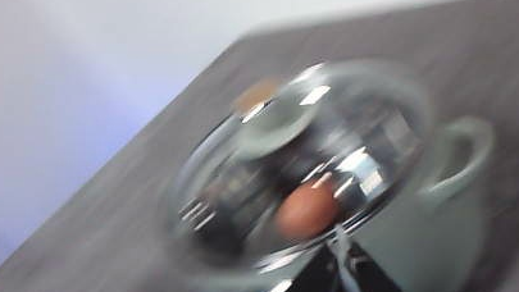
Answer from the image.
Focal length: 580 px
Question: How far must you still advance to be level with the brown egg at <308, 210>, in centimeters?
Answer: 31.6 centimeters.

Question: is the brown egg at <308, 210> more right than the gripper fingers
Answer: Nope.

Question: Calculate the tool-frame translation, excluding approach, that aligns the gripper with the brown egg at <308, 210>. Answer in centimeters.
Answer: Left: 2.8 centimeters and down: 15.5 centimeters.

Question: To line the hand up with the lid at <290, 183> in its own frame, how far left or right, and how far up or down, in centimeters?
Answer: Left: 4.8 centimeters and down: 16.1 centimeters.

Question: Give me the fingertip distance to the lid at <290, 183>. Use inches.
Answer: 16.4 inches.

